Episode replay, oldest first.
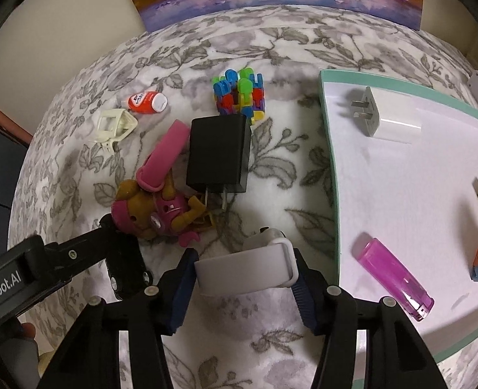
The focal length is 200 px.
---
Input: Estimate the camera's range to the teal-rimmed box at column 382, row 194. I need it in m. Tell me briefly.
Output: 0.116 metres or so.
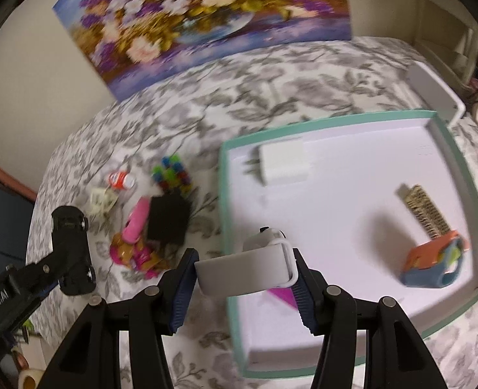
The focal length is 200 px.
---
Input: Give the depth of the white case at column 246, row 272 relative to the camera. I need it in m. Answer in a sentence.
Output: It's roughly 0.084 metres from the lens.
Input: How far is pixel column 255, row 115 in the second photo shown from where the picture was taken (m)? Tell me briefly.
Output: About 0.248 metres.
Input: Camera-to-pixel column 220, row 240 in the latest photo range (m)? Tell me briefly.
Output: 0.198 metres from the camera.
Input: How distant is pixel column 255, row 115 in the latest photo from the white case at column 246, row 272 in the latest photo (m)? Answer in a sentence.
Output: The distance is about 0.216 metres.
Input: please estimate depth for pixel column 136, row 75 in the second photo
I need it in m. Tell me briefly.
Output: Maybe 0.365 metres.
